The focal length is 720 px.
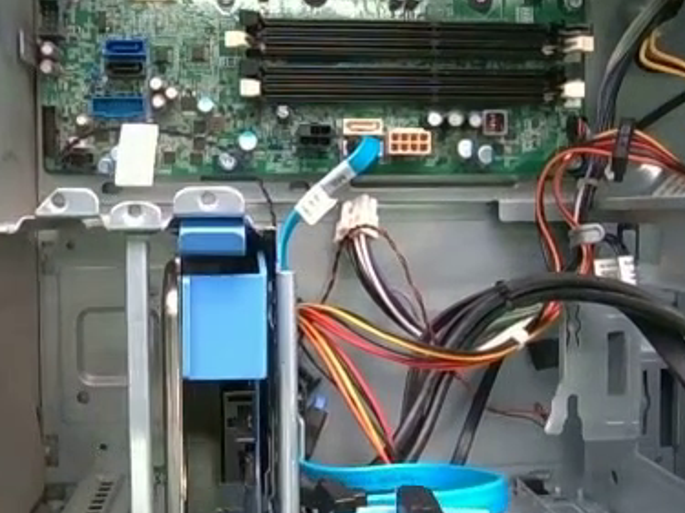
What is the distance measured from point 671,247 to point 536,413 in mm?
115

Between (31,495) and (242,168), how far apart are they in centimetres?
15.8

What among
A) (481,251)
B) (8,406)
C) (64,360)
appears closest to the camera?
(8,406)

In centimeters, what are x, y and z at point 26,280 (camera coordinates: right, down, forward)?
(-13.4, 1.0, 29.8)

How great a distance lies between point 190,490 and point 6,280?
135mm

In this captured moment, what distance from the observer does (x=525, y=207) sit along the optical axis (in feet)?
1.107

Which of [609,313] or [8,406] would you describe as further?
[609,313]

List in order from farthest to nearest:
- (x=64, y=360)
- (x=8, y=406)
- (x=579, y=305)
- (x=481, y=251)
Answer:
(x=481, y=251)
(x=64, y=360)
(x=579, y=305)
(x=8, y=406)

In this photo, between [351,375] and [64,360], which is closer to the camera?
[351,375]

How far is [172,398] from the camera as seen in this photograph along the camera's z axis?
0.602 feet

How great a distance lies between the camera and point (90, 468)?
32.5 centimetres

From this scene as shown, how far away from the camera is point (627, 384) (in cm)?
30.0

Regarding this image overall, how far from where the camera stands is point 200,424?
0.184 m

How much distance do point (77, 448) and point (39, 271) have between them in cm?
8.3

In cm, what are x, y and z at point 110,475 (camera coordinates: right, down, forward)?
(-10.4, 9.8, 31.8)

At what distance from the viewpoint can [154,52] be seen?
0.305 metres

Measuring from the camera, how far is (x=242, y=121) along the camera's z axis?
12.29 inches

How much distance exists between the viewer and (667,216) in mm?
278

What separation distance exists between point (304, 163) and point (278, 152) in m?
0.012

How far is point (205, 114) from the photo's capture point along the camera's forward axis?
30.9cm

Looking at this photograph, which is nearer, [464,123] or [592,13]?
[464,123]

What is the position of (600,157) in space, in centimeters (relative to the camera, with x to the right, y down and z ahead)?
(11.3, -4.4, 32.4)

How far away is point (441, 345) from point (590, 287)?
0.061 meters
